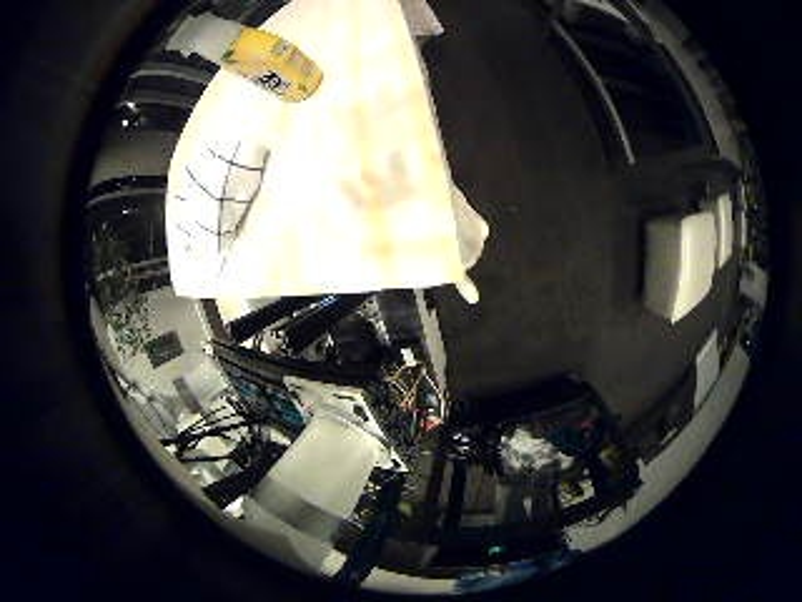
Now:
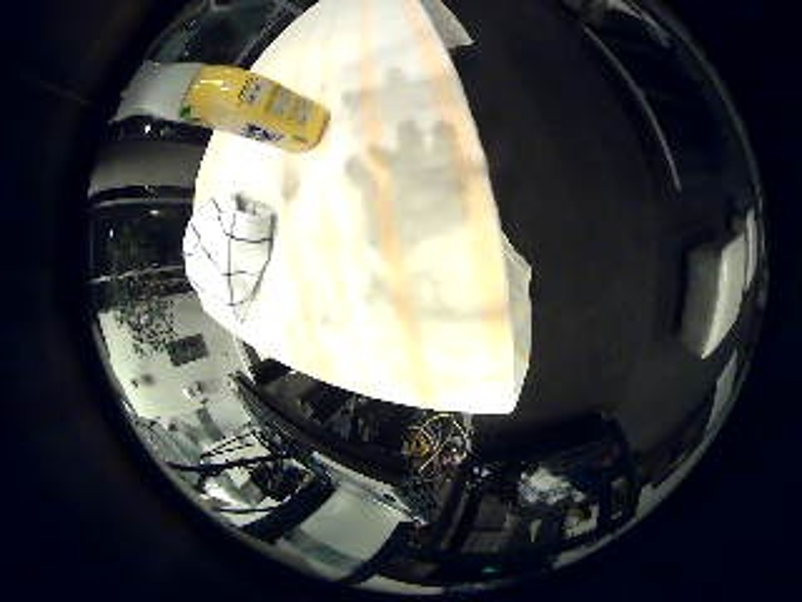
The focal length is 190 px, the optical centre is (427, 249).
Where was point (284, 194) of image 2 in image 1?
[278, 135]
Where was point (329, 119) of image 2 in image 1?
[322, 78]
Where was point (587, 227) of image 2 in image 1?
[543, 196]
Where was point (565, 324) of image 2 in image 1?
[525, 286]
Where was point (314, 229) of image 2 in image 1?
[304, 152]
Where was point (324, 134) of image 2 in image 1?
[317, 89]
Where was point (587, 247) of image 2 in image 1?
[543, 214]
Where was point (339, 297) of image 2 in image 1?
[320, 199]
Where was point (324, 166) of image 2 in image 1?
[315, 113]
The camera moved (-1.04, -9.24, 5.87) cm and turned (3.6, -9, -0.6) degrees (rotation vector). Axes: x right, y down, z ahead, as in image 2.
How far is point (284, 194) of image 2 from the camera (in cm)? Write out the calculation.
Same point in image 1: (278, 135)
Lens distortion: too large to triangulate
Depth by eye: about 19.1 cm
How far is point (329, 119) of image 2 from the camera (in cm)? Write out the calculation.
Same point in image 1: (322, 78)
Lens distortion: too large to triangulate
Depth by eye: about 16.0 cm
